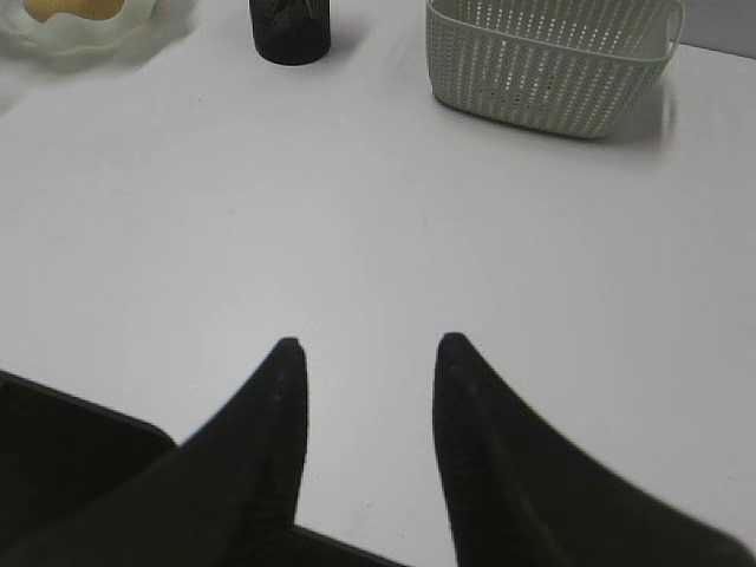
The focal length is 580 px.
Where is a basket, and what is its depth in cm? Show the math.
Position in the image: (552, 65)
Edge pixels: (429, 69), (663, 69)
Size in the image = 663 - 429 = 234 px
True size ~ 18.7 cm
Depth = focal length * true size / size in the image = 580 * 18.7 / 234 = 46.4 cm
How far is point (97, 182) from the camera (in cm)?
45.9
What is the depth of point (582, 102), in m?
0.481
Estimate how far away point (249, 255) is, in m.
0.421
